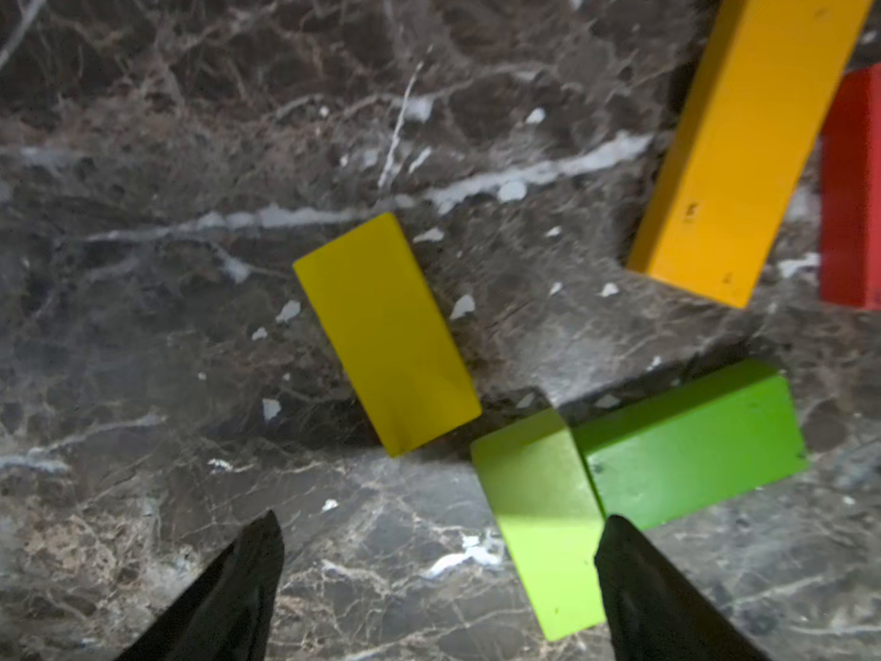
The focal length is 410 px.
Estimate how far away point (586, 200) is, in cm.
12.3
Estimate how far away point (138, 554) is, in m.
0.141
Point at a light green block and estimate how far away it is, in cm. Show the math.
Location: (543, 518)
Edges: (511, 424), (594, 624)
Size in the image = √((594 - 511)² + (624 - 424)²) = 217 px
Actual size ≈ 6.3 cm
Distance = focal length × actual size / size in the image = 410 × 6.3 / 217 = 11.9 cm
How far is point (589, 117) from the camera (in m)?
0.120
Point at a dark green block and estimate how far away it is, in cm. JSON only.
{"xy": [694, 448], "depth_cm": 11.8}
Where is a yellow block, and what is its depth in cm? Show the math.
Location: (387, 332)
Edges: (341, 236), (441, 435)
Size in the image = √((441 - 341)² + (435 - 236)²) = 223 px
Actual size ≈ 6.0 cm
Distance = focal length × actual size / size in the image = 410 × 6.0 / 223 = 11.0 cm
